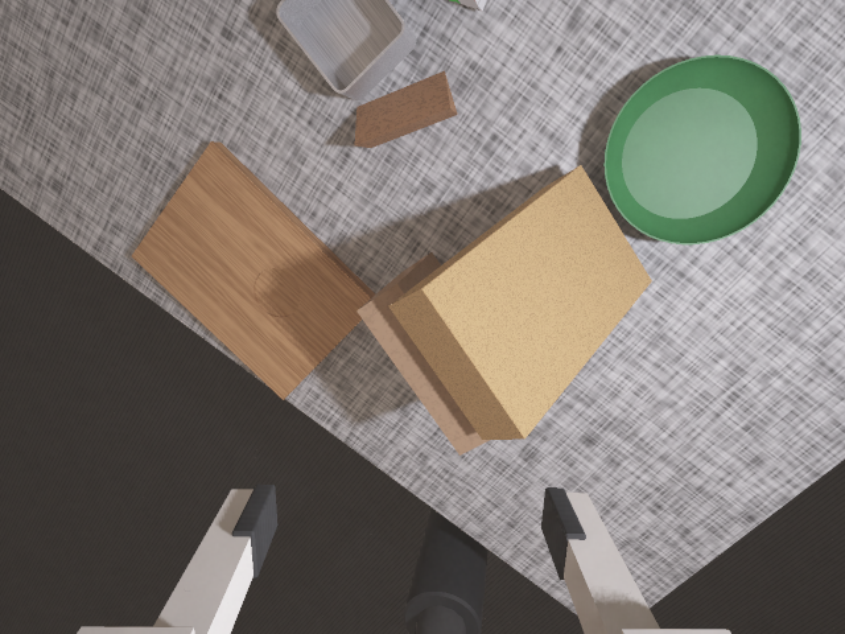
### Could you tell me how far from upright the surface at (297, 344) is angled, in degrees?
90°

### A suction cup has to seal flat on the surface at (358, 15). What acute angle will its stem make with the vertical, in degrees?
0°

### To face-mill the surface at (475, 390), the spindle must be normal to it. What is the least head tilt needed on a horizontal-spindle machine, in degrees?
51°

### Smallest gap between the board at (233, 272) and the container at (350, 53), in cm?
11.6 centimeters

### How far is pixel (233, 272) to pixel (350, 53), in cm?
23.0 centimeters

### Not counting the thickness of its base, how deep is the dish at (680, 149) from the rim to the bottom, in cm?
2.6 centimeters

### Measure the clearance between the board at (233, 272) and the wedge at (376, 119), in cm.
9.7 centimeters

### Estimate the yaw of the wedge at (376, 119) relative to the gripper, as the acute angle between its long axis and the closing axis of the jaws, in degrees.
20°

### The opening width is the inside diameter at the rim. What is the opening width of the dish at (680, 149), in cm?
13.2 centimeters

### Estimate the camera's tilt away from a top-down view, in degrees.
20°

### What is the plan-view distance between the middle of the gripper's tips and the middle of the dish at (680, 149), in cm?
19.2 centimeters

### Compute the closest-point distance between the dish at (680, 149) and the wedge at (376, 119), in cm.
12.2 centimeters

